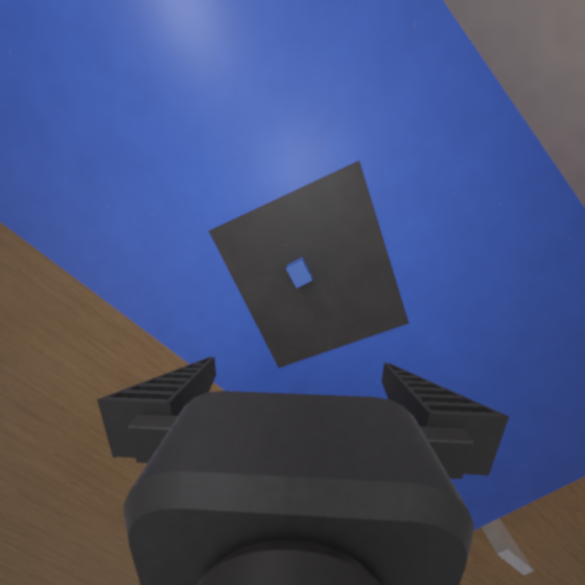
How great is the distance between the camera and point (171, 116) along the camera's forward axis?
331 mm

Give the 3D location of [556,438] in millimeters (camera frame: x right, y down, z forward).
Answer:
(550, 304, 478)

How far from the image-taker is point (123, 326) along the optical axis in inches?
51.49

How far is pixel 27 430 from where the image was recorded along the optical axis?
158.6 cm

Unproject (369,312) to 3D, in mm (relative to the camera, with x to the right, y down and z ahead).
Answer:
(137, 36, 408)

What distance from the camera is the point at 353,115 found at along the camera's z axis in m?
0.322

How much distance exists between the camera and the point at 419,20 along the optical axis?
28.9 centimetres

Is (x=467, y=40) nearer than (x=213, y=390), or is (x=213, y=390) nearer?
(x=467, y=40)

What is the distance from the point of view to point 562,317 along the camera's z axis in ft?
1.307

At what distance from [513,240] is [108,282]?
0.689 meters

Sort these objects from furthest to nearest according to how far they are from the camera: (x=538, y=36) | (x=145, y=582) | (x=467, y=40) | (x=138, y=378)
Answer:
(x=138, y=378) → (x=538, y=36) → (x=467, y=40) → (x=145, y=582)

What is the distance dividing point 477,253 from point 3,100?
0.755 meters

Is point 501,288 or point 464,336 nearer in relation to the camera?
point 501,288

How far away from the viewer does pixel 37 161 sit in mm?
357

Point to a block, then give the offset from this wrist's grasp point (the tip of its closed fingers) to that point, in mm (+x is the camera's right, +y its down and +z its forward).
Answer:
[299,273], offset (7, -72, 226)

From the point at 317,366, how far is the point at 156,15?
0.573 m

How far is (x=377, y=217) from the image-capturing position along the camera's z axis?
1.187ft

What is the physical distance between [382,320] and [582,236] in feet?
1.070
